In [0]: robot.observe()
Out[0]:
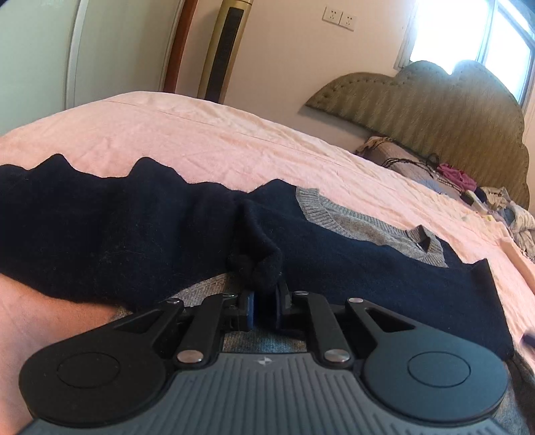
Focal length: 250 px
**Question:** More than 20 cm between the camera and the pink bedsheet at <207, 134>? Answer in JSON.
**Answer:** {"result": true}

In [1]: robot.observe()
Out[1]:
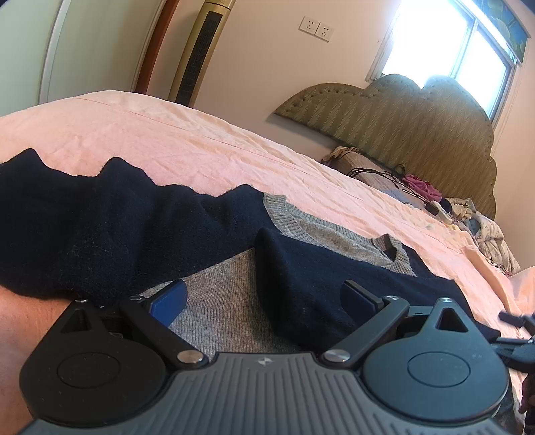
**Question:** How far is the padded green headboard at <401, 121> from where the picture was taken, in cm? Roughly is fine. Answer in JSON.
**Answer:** {"result_cm": 116}

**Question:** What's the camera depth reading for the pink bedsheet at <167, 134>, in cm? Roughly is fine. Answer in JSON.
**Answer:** {"result_cm": 33}

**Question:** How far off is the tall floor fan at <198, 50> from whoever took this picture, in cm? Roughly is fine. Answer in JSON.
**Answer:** {"result_cm": 85}

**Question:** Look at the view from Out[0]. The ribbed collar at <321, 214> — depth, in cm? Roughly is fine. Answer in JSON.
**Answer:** {"result_cm": 24}

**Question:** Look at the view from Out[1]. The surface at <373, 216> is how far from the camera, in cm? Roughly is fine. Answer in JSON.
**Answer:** {"result_cm": 41}

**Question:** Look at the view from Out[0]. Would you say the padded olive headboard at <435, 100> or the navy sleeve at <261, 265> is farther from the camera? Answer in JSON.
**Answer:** {"result": "padded olive headboard"}

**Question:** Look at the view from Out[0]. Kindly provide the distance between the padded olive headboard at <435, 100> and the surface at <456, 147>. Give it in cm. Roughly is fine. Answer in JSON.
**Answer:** {"result_cm": 32}

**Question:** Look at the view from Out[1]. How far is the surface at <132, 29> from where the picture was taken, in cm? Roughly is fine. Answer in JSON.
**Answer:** {"result_cm": 75}

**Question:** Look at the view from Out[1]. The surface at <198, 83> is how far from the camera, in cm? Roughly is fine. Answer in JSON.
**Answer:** {"result_cm": 96}

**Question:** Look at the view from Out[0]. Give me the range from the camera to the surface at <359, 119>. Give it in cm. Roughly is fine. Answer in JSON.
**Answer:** {"result_cm": 114}

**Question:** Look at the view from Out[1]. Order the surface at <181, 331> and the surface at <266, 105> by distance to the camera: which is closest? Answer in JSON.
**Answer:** {"result": "surface at <181, 331>"}

